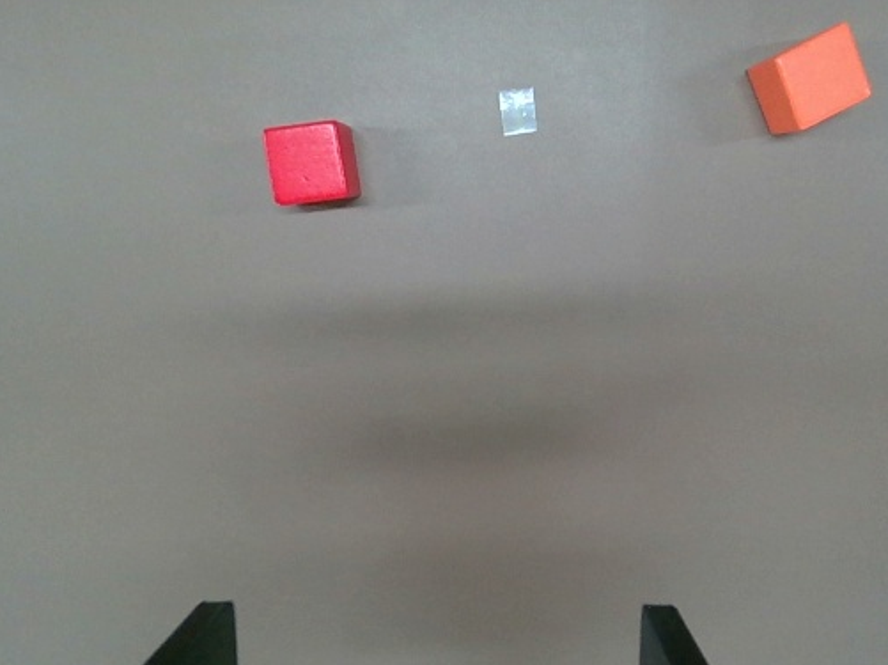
Would 'it's to the right of the orange-red cube at column 809, row 78' be a correct hint for locating the red cube at column 311, row 164 in this photo?
no
Is it accurate to tell a viewer of this photo that the red cube at column 311, row 164 sits on the left side of the orange-red cube at column 809, row 78?
yes
